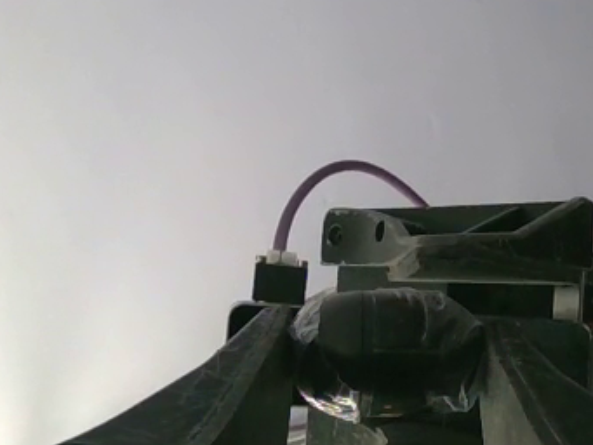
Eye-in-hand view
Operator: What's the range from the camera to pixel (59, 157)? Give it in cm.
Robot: 69.6 centimetres.
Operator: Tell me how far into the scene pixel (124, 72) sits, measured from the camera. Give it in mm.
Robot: 652 millimetres.
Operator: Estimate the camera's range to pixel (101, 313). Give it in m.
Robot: 0.773 metres.
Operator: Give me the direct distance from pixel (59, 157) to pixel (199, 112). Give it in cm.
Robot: 14.5 centimetres.
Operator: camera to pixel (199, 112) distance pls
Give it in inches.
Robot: 26.0 inches.
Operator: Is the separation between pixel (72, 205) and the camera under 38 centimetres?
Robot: No.
